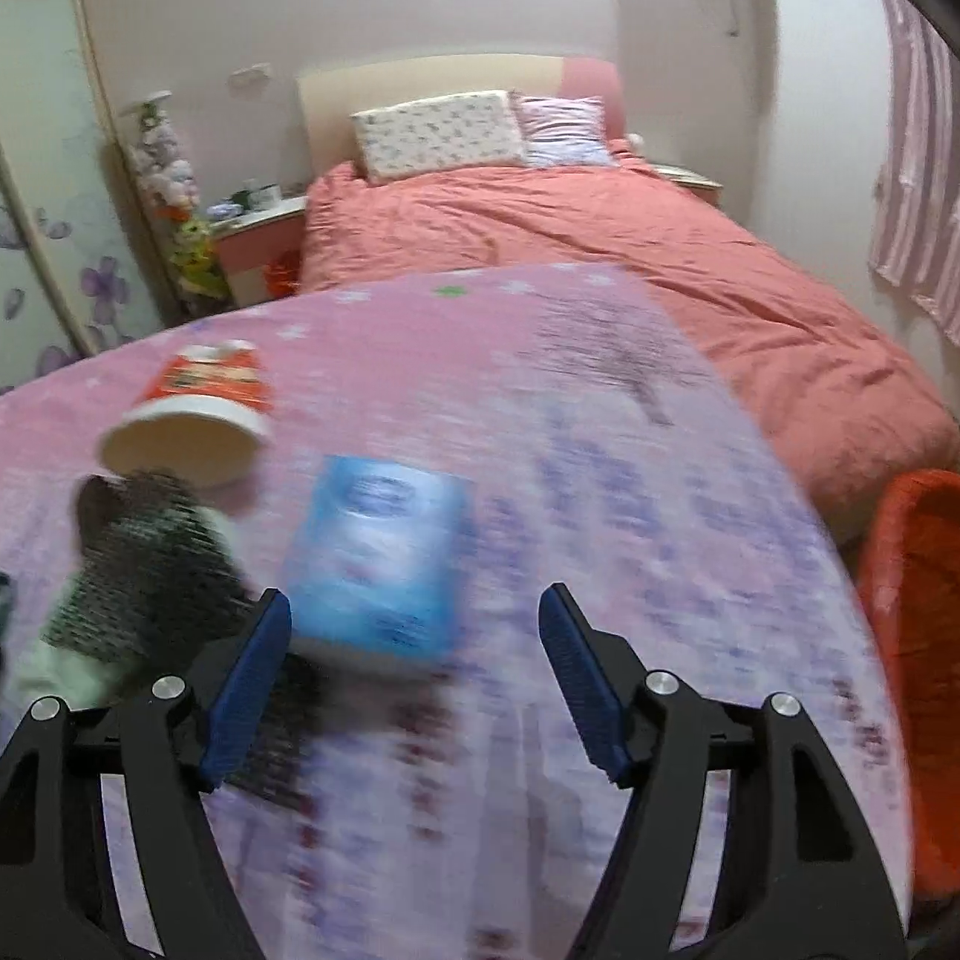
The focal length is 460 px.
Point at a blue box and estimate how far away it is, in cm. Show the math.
Location: (377, 552)
Endpoints: (292, 556), (461, 575)
Apparent size = sqrt((461 - 292)^2 + (575 - 556)^2) = 170 px
Actual size ≈ 5.2 cm
Depth = focal length * actual size / apparent size = 460 * 5.2 / 170 = 14.1 cm
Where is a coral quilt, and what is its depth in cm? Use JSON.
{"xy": [566, 248], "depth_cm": 96.5}
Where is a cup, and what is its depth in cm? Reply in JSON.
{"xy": [195, 419], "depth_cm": 18.0}
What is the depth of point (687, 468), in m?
0.179
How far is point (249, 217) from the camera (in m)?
1.597
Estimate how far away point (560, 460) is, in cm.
19.1
